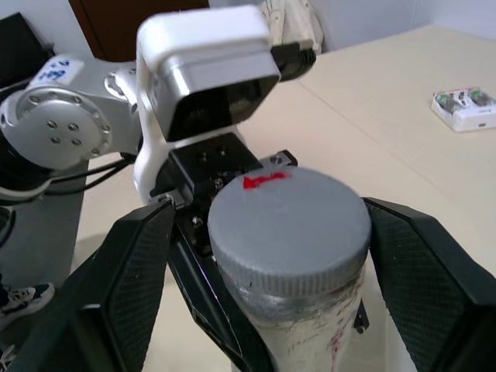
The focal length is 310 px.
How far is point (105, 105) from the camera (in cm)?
17.9
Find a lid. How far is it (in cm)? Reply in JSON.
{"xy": [287, 225], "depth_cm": 8.4}
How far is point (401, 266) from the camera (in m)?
0.076
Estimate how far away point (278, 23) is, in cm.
116.7
